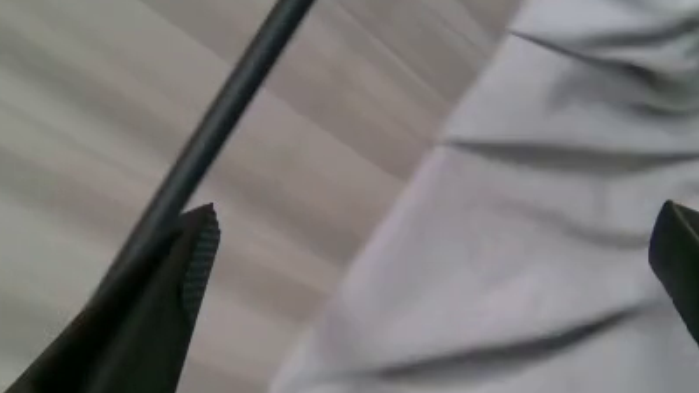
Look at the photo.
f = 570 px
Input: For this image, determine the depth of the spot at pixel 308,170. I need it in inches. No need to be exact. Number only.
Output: 47
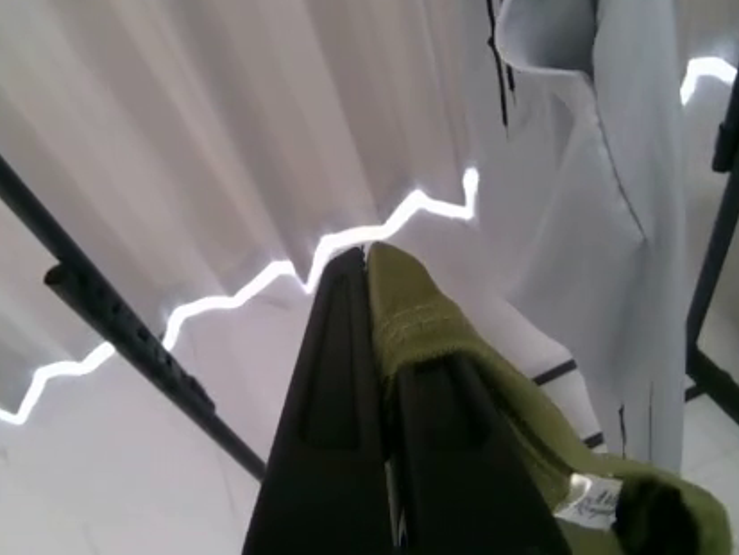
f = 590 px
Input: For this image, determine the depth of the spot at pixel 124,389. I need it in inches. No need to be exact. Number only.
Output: 51
